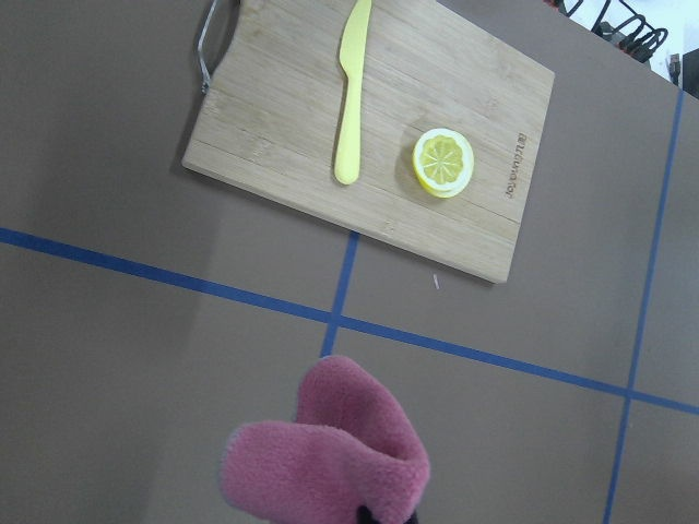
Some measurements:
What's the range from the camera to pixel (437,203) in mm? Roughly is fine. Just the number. 484
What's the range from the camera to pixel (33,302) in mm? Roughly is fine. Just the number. 361
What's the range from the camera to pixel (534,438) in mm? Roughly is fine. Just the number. 540
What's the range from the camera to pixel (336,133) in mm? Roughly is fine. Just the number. 443
